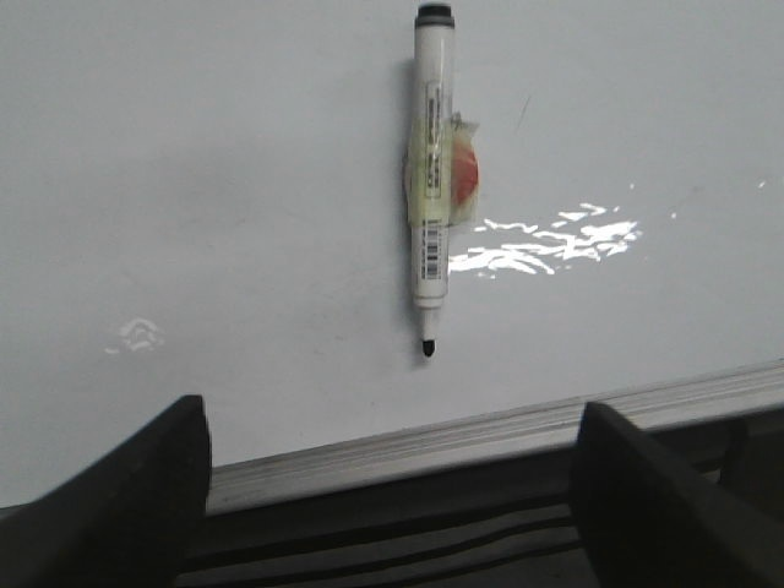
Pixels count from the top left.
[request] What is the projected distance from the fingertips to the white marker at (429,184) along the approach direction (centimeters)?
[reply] 13.1 centimeters
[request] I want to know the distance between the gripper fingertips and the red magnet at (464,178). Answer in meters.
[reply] 0.147 meters
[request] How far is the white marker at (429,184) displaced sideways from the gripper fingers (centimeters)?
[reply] 1.6 centimeters right
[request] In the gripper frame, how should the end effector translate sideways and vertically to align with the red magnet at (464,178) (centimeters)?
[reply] 3.1 centimeters right, 2.1 centimeters up
